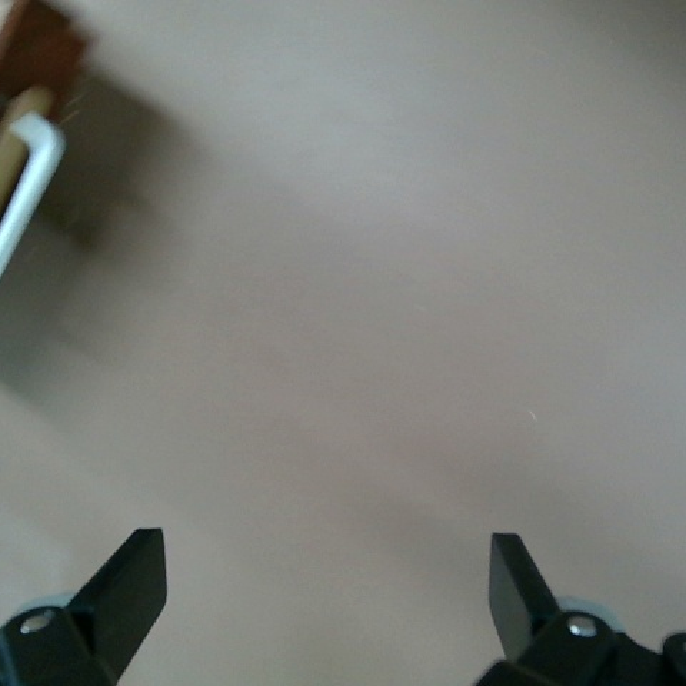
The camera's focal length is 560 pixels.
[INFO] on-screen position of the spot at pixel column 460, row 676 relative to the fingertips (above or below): below
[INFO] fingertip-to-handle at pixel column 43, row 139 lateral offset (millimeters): left: 246
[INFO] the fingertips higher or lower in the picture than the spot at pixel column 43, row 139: lower
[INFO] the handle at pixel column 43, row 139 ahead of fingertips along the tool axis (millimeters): 300
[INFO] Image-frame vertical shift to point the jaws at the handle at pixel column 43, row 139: up
